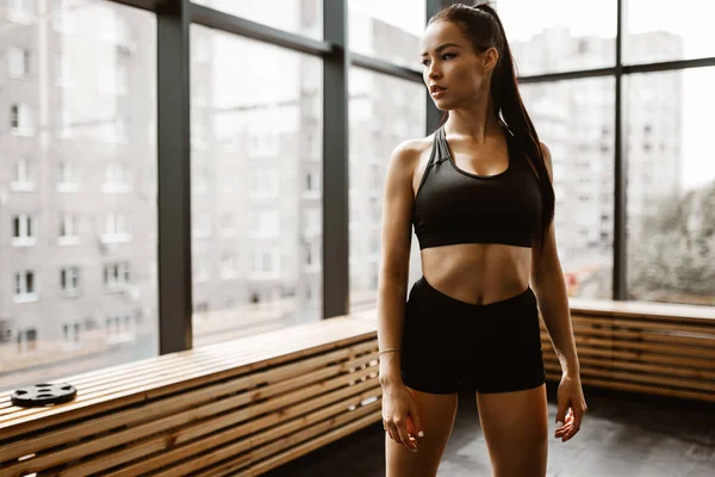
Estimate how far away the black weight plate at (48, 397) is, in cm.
241.8
